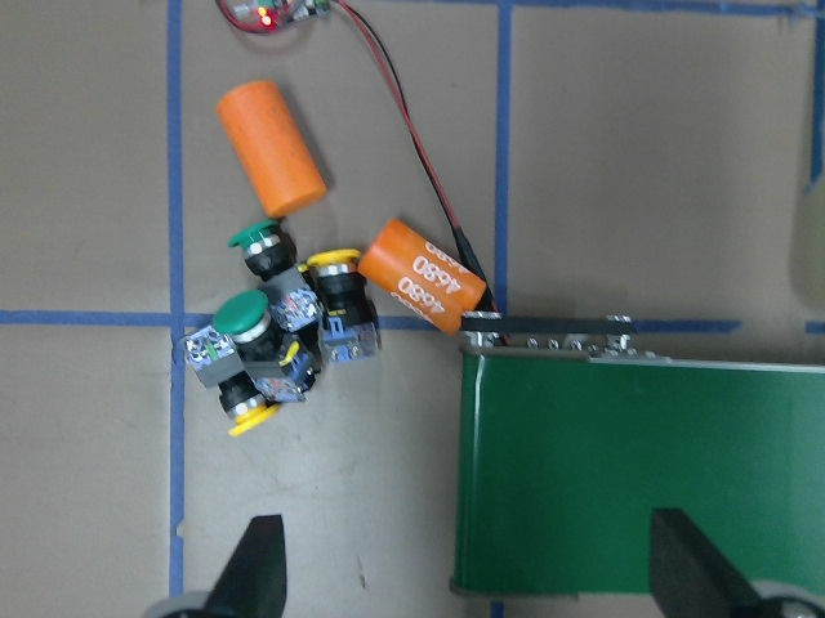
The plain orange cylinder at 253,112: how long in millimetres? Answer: Around 87 mm
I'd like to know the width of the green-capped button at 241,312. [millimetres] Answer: Around 37 mm
